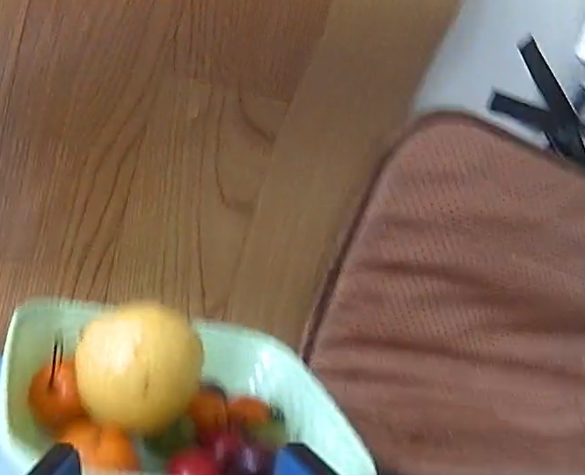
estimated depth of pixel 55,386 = 31 cm
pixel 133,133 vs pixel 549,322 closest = Pixel 133,133
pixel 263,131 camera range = 44 cm
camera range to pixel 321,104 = 44 cm
